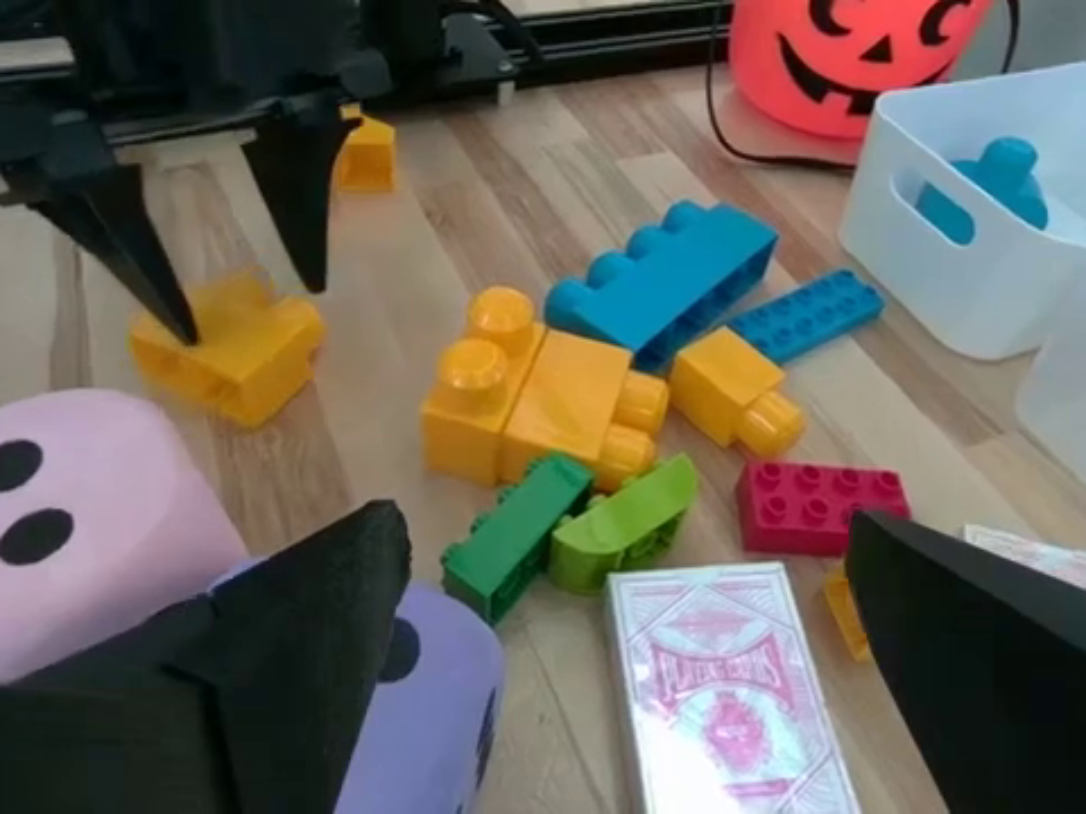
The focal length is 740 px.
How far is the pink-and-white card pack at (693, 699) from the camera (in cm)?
25.2
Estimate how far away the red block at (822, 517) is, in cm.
29.4
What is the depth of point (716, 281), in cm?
35.6
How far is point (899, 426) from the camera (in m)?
0.347
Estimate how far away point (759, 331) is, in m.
0.362
